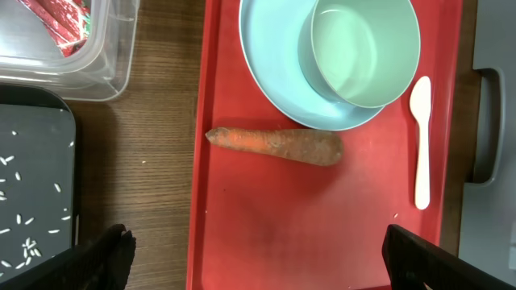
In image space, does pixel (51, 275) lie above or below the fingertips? below
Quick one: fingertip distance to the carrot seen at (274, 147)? 0.15 m
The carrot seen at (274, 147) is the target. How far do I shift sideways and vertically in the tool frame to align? right: 0.02 m, down: 0.03 m
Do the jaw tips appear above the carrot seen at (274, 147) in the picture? no
